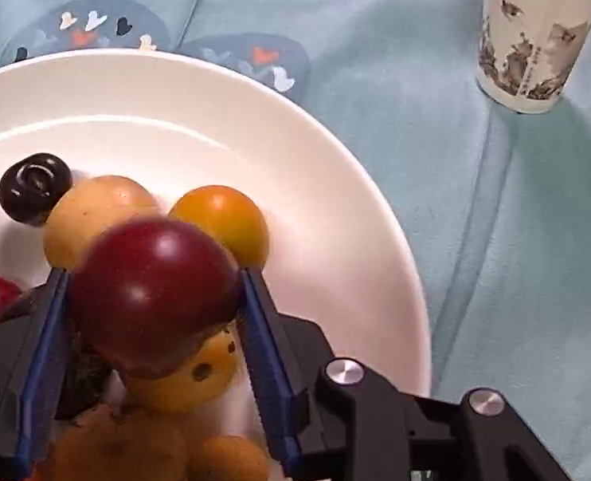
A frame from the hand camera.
camera to the spot at pixel (477, 337) distance pls
In centimetres, please. A rough figure will do. 19 centimeters
I'd like the distance from the camera to the spot at pixel (545, 321). In centimetres, please. A rough figure will do. 19 centimeters
In this image, is the spot at pixel (373, 35) over 13 centimeters away from the camera? True or false? true
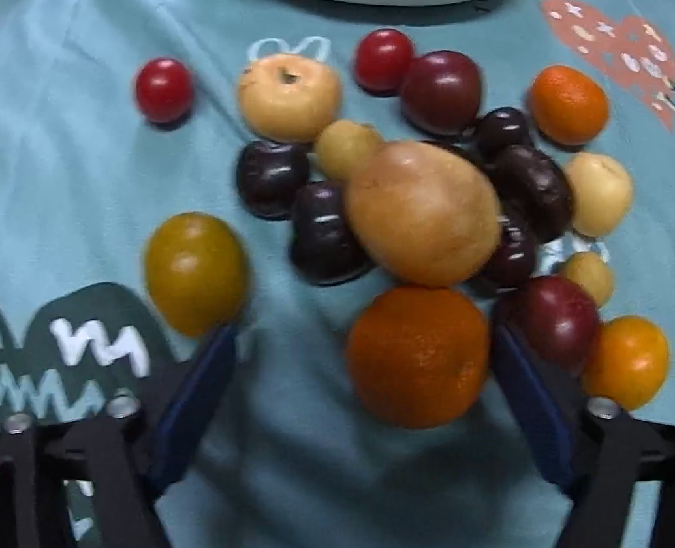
camera to the spot at pixel (406, 528) distance pls
In centimetres, please. A rough figure will do. 12 centimeters
I'd like the distance from the camera to the spot at pixel (581, 193). In centimetres, please. A rough figure will do. 14 centimeters
In this image, is the spot at pixel (39, 96) over 30 centimeters away from the camera? True or false? false
